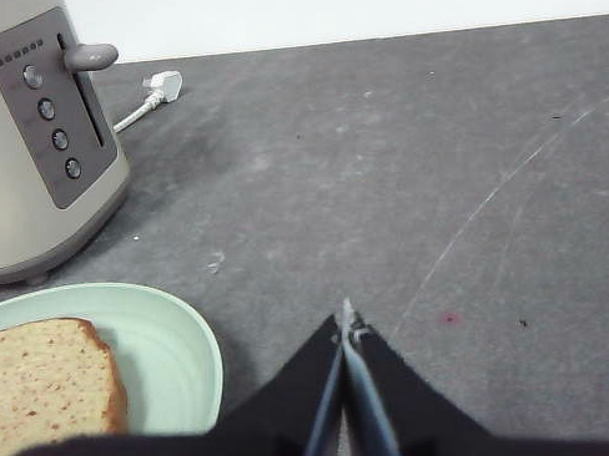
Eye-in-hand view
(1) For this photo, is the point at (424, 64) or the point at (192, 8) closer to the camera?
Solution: The nearer one is the point at (424, 64).
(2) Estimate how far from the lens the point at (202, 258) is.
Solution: About 384 millimeters from the camera.
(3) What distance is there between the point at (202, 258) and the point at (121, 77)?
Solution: I get 486 millimeters.
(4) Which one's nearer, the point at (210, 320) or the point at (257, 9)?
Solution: I'd say the point at (210, 320).
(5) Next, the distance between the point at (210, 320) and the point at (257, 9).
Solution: ~559 millimeters
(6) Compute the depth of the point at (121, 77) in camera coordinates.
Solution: Approximately 778 millimeters.
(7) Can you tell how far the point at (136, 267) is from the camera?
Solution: About 389 millimeters.
